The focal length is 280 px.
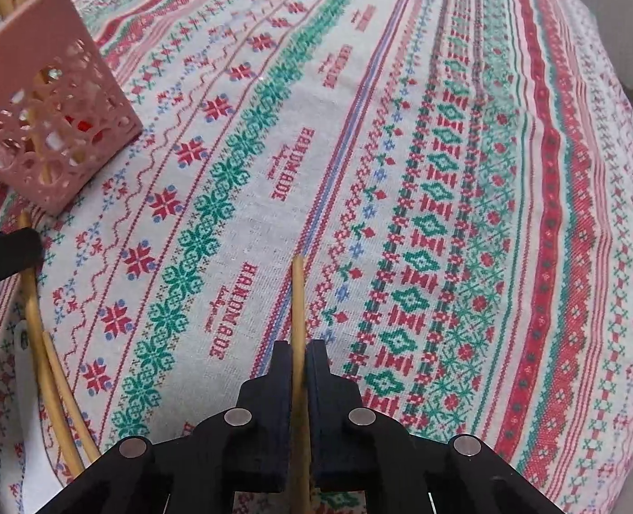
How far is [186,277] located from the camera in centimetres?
12.5

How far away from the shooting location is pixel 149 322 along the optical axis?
4.66 inches

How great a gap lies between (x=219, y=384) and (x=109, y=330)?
0.057 m

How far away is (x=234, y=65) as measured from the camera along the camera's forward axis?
0.532ft

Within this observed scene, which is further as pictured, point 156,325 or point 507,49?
point 507,49

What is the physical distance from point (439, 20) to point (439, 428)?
11.28 inches

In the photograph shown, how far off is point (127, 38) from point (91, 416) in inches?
10.40

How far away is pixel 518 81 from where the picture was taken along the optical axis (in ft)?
0.571

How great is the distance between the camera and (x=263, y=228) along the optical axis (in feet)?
0.436

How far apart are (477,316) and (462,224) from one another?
4.5 cm

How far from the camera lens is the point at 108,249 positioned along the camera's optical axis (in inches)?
4.93

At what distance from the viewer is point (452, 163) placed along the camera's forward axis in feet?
0.494

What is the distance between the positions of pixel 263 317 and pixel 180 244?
0.049m

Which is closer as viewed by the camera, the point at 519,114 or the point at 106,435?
the point at 106,435

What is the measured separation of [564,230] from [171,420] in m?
0.224

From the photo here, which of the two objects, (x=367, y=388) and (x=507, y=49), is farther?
(x=507, y=49)

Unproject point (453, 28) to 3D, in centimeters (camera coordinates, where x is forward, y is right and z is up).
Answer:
(19.1, 11.7, 18.9)

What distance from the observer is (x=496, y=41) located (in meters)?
0.187

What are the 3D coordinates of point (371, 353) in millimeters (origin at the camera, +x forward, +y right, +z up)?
(124, 23, -40)

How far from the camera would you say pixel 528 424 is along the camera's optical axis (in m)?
0.114

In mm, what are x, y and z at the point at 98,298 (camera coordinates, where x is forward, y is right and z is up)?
(119, -101, -19)
